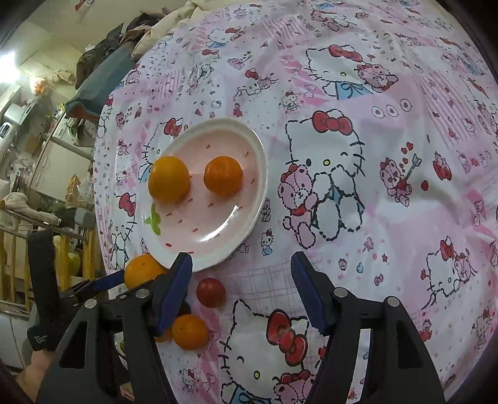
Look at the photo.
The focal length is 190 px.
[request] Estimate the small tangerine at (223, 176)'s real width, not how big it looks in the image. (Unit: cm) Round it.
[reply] 5 cm.
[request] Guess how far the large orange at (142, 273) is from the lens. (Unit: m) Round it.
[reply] 0.20 m.
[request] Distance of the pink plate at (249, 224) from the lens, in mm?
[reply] 172 mm.
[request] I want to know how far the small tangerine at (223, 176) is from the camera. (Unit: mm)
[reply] 195 mm.
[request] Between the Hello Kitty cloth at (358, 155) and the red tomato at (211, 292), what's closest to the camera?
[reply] The Hello Kitty cloth.
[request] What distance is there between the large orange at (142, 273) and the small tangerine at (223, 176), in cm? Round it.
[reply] 15 cm.
